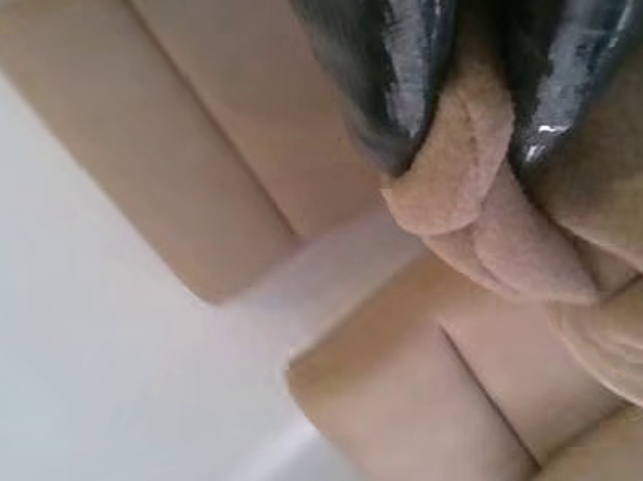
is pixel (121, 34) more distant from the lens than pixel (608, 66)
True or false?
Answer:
true
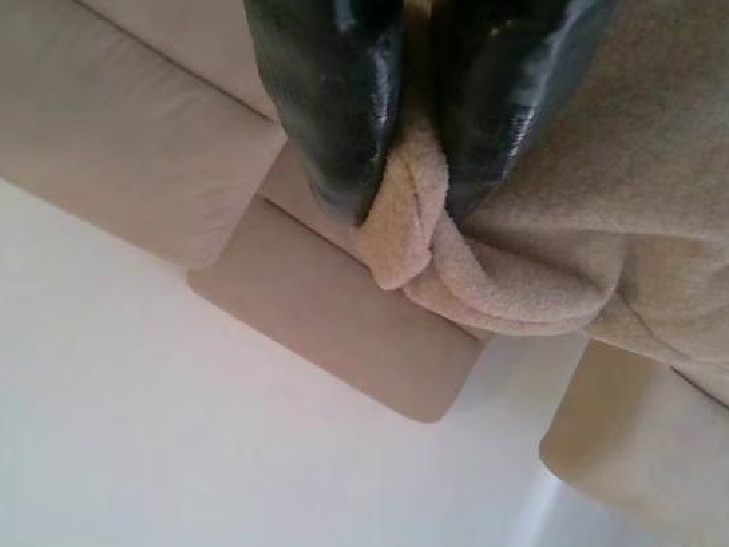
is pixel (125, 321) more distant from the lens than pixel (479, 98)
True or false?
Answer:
true
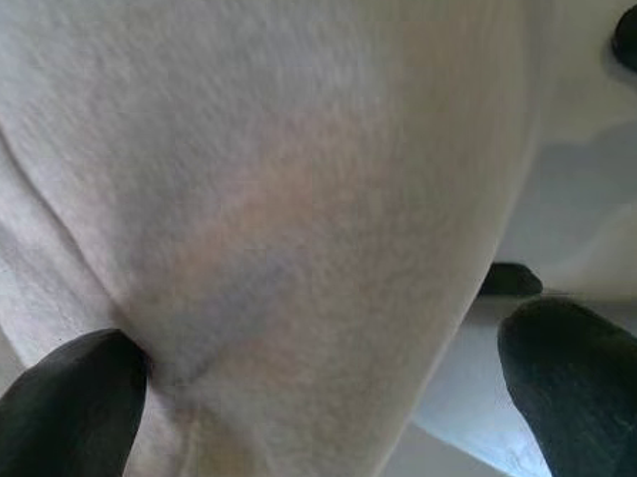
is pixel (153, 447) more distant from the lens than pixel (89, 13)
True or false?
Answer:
true
